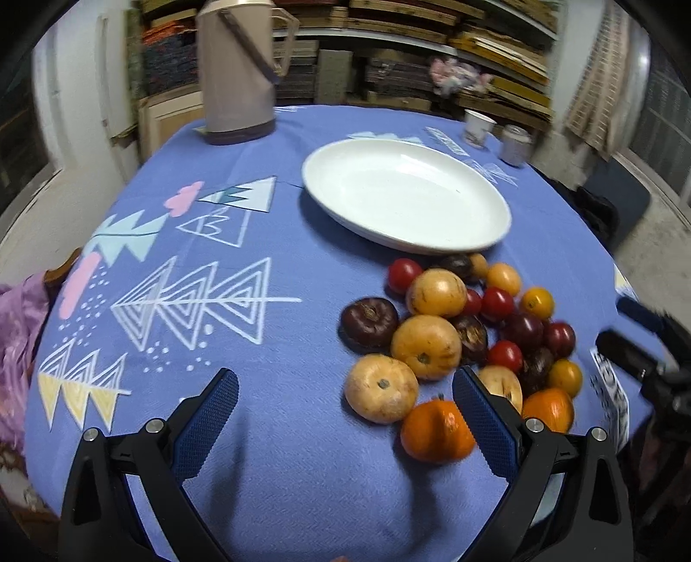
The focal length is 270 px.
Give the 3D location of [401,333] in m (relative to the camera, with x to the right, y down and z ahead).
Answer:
(0.035, 0.025, 0.167)

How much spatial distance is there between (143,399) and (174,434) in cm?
13.3

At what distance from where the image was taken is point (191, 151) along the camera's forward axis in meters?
0.404

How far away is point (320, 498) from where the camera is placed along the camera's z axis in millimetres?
122

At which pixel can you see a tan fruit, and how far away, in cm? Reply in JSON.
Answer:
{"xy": [382, 394], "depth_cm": 14.3}

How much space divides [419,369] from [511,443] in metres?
0.106

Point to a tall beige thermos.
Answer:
(236, 69)

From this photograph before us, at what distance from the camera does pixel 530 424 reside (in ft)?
0.203

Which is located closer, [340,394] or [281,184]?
[340,394]

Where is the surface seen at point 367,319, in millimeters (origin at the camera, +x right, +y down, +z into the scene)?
(15, 17, 183)

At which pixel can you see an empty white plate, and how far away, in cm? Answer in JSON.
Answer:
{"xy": [406, 199], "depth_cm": 30.6}

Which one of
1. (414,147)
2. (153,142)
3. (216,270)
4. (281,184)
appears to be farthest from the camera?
(153,142)

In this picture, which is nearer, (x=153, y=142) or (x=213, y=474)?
(x=213, y=474)

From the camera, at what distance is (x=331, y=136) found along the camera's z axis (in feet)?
1.462

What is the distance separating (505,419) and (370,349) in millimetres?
125

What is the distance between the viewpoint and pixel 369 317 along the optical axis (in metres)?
0.184

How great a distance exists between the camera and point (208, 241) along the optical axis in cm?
24.9

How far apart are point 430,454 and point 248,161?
1.432 feet

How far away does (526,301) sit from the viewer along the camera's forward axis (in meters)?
0.198

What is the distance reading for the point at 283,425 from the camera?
0.150 meters
